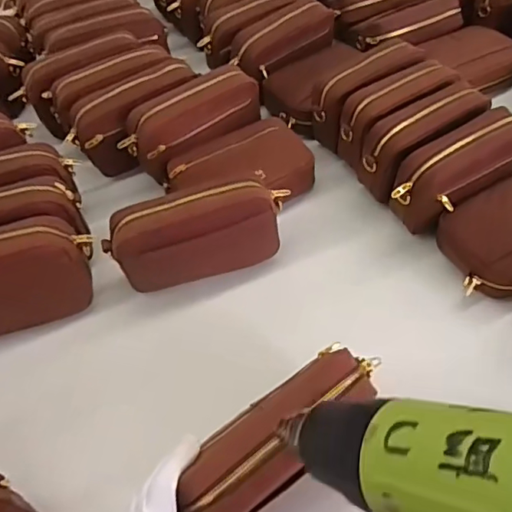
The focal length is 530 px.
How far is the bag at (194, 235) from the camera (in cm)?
65.2
